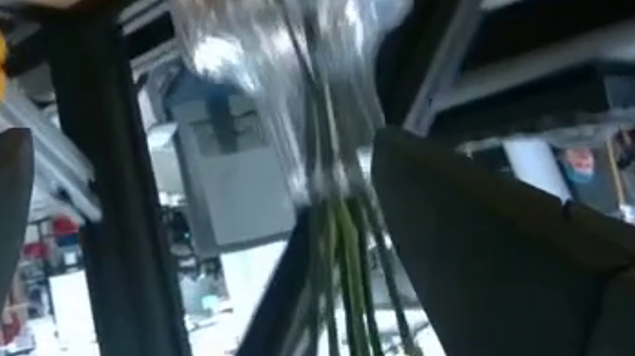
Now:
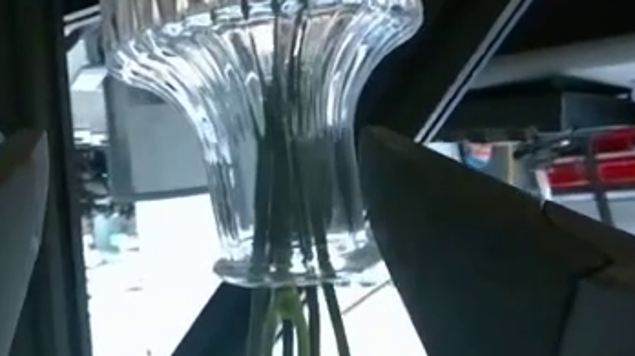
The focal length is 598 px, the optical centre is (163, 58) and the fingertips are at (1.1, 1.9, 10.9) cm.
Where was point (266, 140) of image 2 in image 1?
[309, 93]
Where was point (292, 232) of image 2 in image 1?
[336, 163]
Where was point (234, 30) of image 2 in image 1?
[271, 8]
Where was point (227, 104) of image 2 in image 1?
[274, 71]
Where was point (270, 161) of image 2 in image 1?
[314, 108]
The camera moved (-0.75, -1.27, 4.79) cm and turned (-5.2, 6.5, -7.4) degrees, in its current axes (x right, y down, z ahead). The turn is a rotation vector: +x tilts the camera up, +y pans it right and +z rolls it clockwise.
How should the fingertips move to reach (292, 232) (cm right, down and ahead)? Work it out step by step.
Same point in image 1: (336, 163)
Lens distortion: small
Corrected for the turn = (336, 163) rotated by (5.2, -6.5, 7.4) degrees = (252, 122)
Parallax in y = 122 − 232 = -110 px
Pixels from centre = 122 − 58 = 64 px
Depth = (focal length × move down − pixels from centre × move ahead) / parallax = (598 × (-1.27) − 64 × 4.79) / (-110) = (-759.46 − 306.56) / (-110) = -1066.02 / (-110) = 9.7 cm
Right of the camera = (x − centre x) × depth / focal length = (292 − 163) × 9.7 / 598 = 2.1 cm
Down from the camera = (y − centre y) × depth / focal length = (232 − 58) × 9.7 / 598 = 2.8 cm
From the fingertips = (right, down, depth) − fingertips = (2.1, 2.8, 9.7) − (1.1, 1.9, 10.9) = (1.0, 0.9, -1.2) cm
Would the fingertips close on that exact spot? yes
